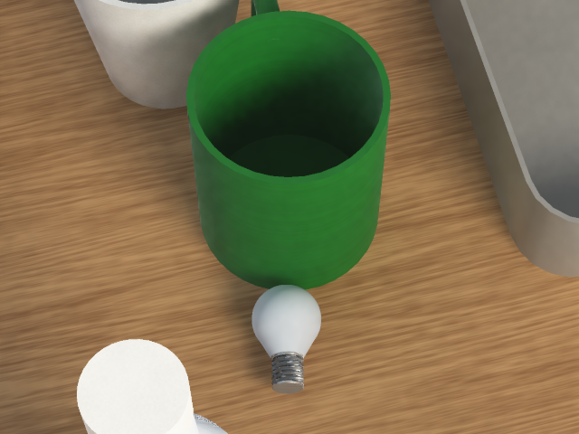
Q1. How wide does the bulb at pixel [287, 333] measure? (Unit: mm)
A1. Around 25 millimetres across.

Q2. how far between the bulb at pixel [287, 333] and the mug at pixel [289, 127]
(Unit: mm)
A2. Straight line: 111 millimetres.

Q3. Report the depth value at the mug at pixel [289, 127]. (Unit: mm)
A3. Approximately 698 millimetres.

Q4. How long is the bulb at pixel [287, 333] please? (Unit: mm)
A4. Best guess, 38 millimetres.

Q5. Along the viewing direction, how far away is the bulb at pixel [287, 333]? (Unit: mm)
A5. The depth is 633 millimetres.

